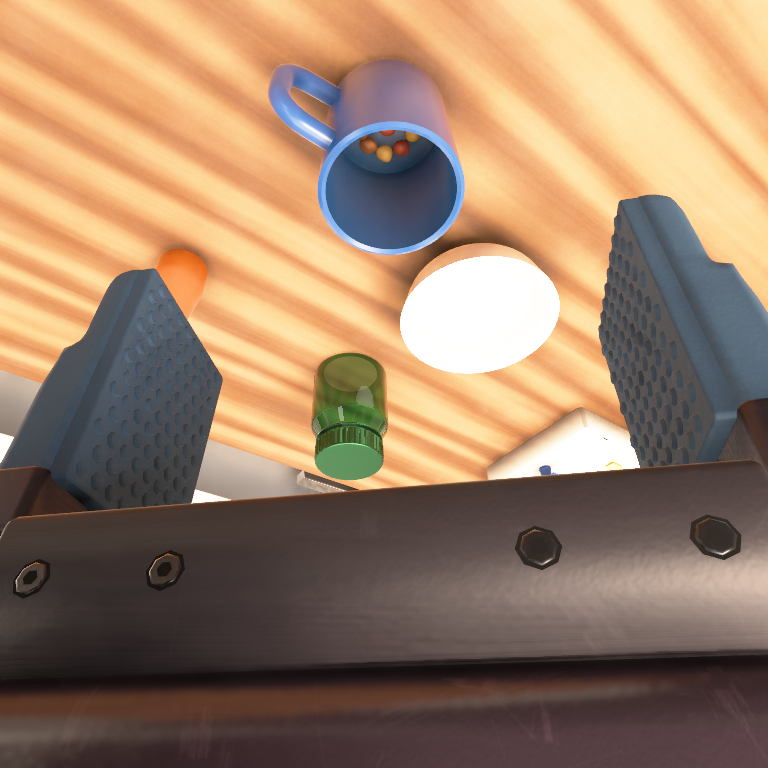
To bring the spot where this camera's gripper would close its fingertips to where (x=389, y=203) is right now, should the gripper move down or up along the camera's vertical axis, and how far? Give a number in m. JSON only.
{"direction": "up", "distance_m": 0.092}

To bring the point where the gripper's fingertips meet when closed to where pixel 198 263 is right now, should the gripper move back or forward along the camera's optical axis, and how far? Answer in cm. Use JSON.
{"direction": "forward", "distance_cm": 28.7}

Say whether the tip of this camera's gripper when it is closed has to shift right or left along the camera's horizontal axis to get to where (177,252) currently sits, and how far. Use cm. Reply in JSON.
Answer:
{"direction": "left", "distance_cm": 15.0}

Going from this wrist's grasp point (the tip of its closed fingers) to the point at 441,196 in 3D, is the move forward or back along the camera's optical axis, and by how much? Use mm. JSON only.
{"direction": "forward", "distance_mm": 193}

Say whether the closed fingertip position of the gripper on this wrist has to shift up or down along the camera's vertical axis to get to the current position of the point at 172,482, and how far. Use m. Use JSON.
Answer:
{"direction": "down", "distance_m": 0.039}

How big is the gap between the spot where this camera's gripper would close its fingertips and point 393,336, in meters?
0.363

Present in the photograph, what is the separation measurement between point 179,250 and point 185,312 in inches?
2.08

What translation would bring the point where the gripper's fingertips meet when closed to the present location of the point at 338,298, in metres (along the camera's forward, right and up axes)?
(0.328, -0.038, 0.050)

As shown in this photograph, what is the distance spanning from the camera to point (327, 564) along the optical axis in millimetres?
64

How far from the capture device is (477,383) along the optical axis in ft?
1.782

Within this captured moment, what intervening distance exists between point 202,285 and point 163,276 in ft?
0.093

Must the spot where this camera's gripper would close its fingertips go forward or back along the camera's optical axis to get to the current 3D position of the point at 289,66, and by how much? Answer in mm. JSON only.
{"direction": "forward", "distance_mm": 165}

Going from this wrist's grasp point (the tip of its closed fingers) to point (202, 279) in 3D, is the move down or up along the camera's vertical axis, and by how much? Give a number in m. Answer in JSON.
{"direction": "up", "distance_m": 0.058}

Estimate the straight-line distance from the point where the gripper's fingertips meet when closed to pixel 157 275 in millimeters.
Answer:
51

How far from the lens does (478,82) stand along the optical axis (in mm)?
336

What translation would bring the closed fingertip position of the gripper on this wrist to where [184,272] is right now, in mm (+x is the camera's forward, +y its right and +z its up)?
(273, -142, 60)

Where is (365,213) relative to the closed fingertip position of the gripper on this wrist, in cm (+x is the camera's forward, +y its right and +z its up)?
(20.8, -1.2, 8.2)

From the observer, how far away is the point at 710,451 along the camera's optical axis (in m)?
0.082

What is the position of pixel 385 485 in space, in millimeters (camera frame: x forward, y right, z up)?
(681, 2, -121)

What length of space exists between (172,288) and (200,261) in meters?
0.038
